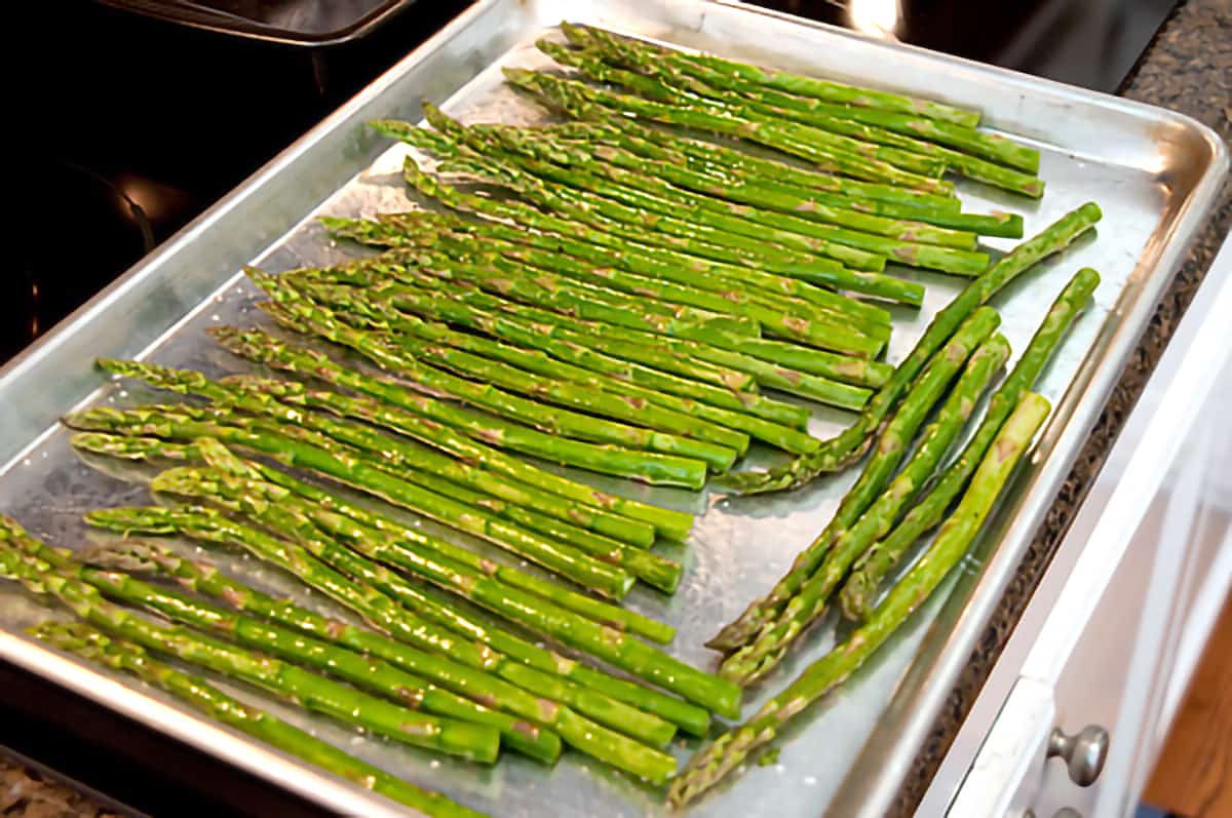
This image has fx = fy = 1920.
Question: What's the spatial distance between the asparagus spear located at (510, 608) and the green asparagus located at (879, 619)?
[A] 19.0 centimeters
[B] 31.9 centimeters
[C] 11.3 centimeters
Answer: [C]

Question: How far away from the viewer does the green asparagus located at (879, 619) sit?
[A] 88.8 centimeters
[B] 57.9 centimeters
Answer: [B]

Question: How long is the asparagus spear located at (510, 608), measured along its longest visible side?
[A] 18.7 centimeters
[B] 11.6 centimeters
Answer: [A]

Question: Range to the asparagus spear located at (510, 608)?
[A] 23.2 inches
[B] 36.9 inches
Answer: [A]

